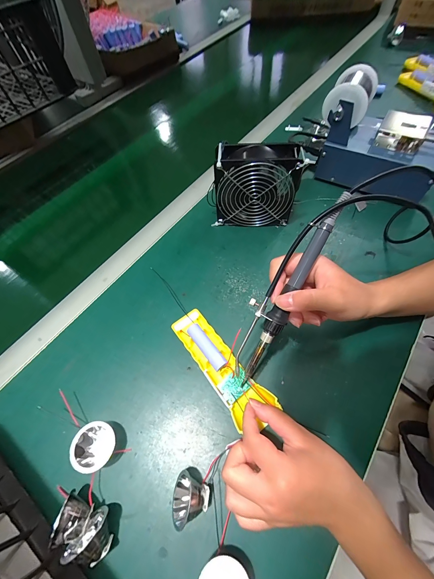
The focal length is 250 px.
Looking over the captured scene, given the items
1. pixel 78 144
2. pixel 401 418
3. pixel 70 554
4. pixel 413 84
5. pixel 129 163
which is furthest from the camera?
pixel 129 163

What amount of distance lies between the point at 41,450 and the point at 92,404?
0.067 meters

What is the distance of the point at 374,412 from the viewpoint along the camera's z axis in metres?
0.282

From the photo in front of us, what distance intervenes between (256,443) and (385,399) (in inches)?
6.81

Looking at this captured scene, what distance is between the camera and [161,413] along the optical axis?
11.66 inches

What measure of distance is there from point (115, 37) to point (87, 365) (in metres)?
0.986

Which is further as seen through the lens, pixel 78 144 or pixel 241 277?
pixel 78 144

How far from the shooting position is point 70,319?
0.360 metres

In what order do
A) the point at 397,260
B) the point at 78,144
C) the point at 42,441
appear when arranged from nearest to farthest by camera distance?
the point at 42,441, the point at 397,260, the point at 78,144

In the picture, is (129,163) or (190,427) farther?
(129,163)

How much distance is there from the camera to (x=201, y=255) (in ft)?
1.334

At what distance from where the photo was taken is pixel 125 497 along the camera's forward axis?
0.847ft

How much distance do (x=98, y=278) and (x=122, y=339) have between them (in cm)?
11.5

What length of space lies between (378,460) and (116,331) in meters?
0.372

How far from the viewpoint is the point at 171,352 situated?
329 millimetres

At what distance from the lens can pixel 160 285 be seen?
378 millimetres

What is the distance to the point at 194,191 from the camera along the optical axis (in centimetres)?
47.5

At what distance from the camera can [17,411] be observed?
301 millimetres

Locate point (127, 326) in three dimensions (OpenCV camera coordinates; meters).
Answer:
(-0.127, 0.052, 0.349)

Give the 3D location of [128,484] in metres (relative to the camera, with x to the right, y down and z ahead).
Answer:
(-0.095, 0.208, 0.263)

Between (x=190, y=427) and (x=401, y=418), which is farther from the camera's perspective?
(x=401, y=418)

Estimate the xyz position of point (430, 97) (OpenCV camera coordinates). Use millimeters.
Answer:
(468, -421, 537)
